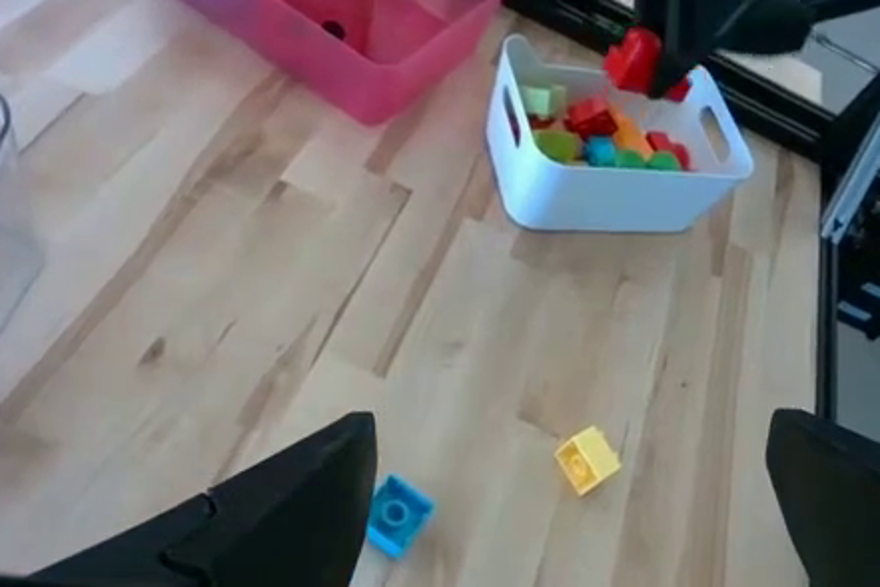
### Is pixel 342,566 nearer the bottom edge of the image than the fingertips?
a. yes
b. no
a.

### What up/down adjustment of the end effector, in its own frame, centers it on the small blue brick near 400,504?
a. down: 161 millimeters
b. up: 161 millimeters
a.

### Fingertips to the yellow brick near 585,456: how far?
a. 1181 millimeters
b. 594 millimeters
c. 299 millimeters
c.

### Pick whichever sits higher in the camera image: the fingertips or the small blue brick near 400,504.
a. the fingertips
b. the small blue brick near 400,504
a.

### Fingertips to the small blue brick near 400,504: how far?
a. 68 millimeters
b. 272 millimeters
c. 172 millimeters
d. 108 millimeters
b.

